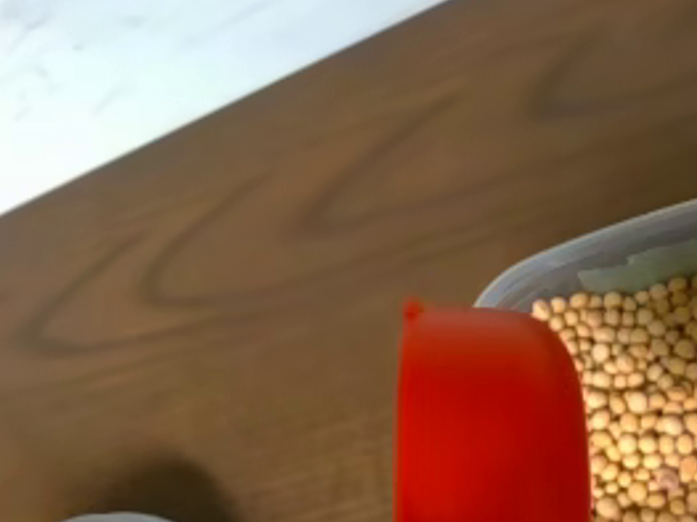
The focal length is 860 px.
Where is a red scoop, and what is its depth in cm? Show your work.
Pixel: (494, 488)
Edges: (398, 482), (589, 488)
Size in the image = √((589 - 398)² + (488 - 482)²) = 191 px
True size ≈ 2.5 cm
Depth = focal length · true size / size in the image = 860 · 2.5 / 191 = 11.3 cm
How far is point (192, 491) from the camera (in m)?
0.436
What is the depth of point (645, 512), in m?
0.288
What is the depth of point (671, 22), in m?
0.414
